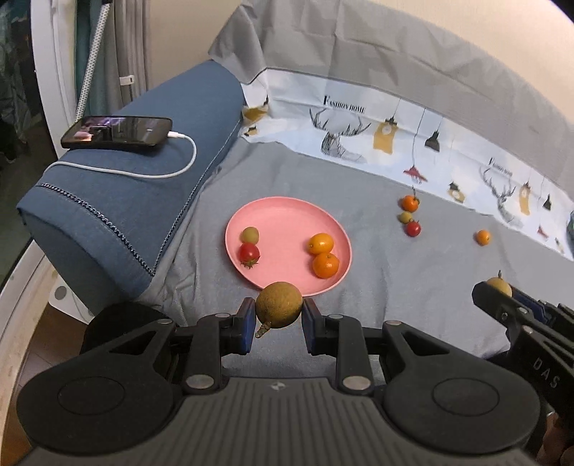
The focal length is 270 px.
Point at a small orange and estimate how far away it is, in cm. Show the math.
Pixel: (321, 243)
Endpoints: (307, 245), (333, 241)
Span in pixels = √((333 - 307)² + (245 - 241)²) = 26 px
Real span ≈ 4.1 cm
Depth = focal length · real span / span in pixels = 270 · 4.1 / 26 = 42.6 cm
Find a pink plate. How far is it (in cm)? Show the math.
Pixel: (286, 222)
Endpoints: (225, 233), (351, 256)
Span in pixels = √((351 - 225)² + (256 - 233)²) = 128 px
Real span ≈ 20.0 cm
Depth = focal length · real span / span in pixels = 270 · 20.0 / 128 = 42.2 cm
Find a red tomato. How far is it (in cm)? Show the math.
Pixel: (250, 254)
Endpoints: (243, 265), (253, 244)
Span in pixels = √((253 - 243)² + (265 - 244)²) = 23 px
Real span ≈ 3.3 cm
Depth = focal length · real span / span in pixels = 270 · 3.3 / 23 = 38.7 cm
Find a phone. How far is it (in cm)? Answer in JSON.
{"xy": [122, 133], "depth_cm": 29.0}
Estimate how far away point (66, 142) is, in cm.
25.7
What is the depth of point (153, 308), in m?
0.308
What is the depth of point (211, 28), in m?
0.705
